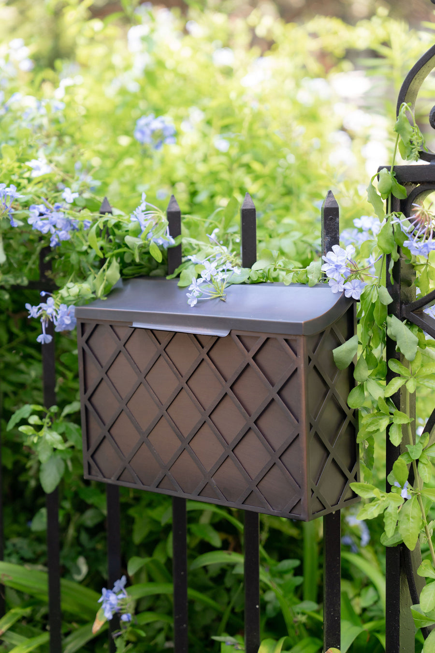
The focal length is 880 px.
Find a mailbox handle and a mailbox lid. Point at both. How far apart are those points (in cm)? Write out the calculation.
Mailbox handle: pixel (183, 328), depth ≈ 126.6 cm
Mailbox lid: pixel (220, 313), depth ≈ 124.0 cm
Difference across the image ≈ 5.8 cm
Depth difference = 126.6 - 124.0 = 2.6 cm
Distance = √(difference across the image² + depth difference²) = √(5.8² + 2.6²) = 6.4 cm
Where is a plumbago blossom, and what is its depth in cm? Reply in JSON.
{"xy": [212, 274], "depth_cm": 126.8}
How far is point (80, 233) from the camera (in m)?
1.48
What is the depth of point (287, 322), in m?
1.16
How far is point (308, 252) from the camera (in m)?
1.60
